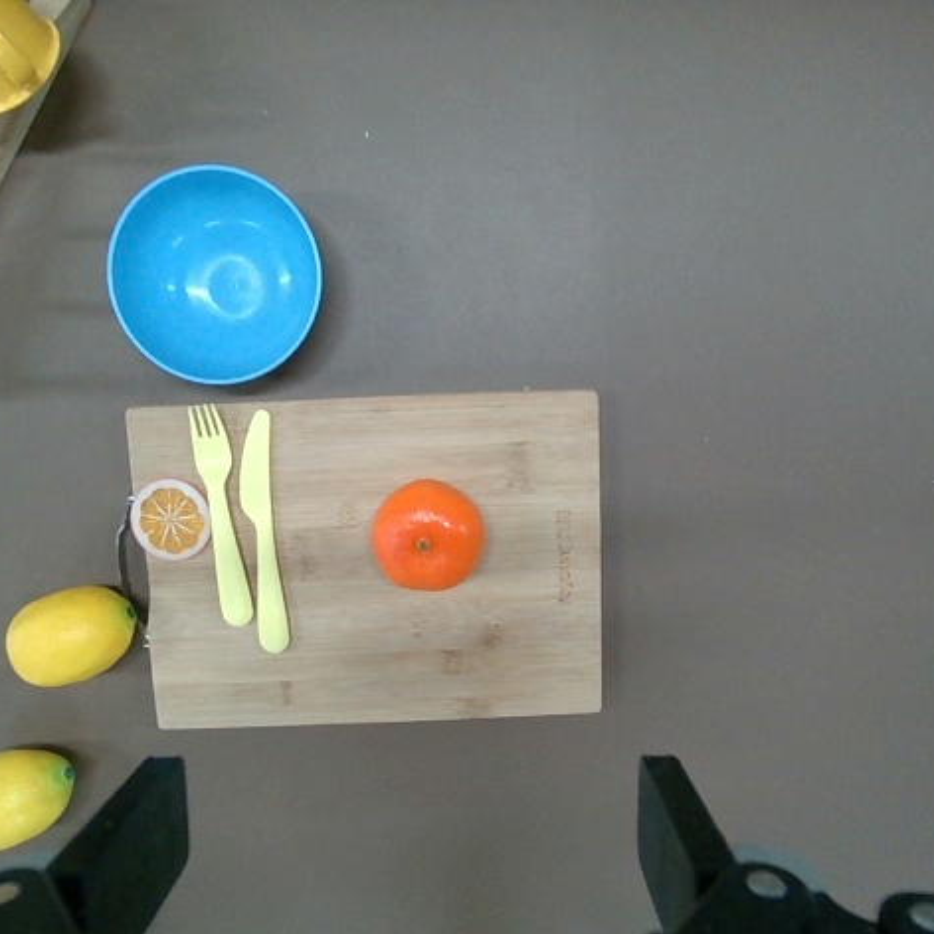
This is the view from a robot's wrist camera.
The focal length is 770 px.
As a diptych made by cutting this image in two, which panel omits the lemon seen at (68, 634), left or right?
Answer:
Right.
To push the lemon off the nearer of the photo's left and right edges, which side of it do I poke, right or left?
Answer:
Right.
